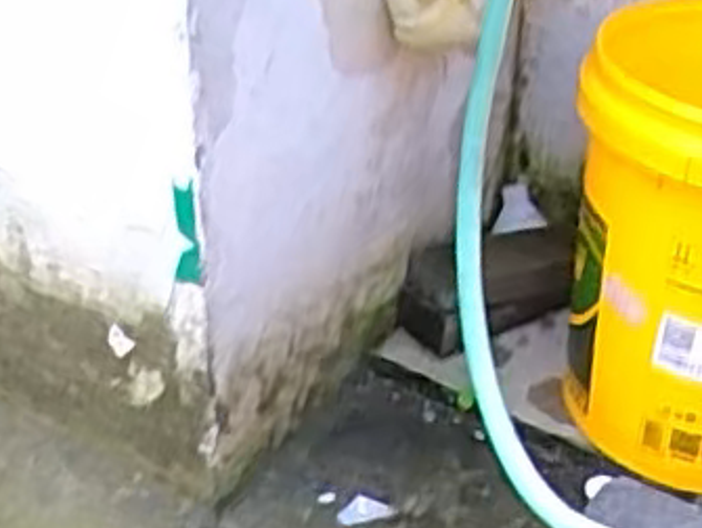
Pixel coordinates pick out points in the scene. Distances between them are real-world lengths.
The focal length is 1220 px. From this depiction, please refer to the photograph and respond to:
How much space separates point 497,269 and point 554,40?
0.839 feet

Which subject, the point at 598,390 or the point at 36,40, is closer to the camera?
the point at 36,40

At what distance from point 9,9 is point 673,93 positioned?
518 millimetres

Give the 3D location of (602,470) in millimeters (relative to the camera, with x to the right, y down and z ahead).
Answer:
(235, 193, 1141)

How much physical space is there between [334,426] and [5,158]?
0.419 m

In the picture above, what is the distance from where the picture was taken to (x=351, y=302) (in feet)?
3.858

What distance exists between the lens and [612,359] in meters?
1.094

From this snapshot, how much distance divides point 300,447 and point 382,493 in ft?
0.283

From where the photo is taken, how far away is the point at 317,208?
1062mm

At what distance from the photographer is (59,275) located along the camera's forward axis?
3.454 ft

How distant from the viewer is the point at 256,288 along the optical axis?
3.355 feet

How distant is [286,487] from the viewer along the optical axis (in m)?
1.120

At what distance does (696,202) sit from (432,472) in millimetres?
375

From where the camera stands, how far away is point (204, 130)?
890 mm

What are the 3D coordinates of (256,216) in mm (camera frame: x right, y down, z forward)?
(-75, -38, 991)

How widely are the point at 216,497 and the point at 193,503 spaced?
2.4 cm

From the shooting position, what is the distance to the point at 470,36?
3.390 ft

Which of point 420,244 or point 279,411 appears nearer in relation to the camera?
point 279,411

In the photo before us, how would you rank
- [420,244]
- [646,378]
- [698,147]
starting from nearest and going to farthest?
[698,147] < [646,378] < [420,244]

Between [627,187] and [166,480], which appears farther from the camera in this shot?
[166,480]

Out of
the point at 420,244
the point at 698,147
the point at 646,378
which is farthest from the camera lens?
the point at 420,244

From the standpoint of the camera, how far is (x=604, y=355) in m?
1.109

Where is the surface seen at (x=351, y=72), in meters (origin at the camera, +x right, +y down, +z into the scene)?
(0.000, -0.162, 1.029)
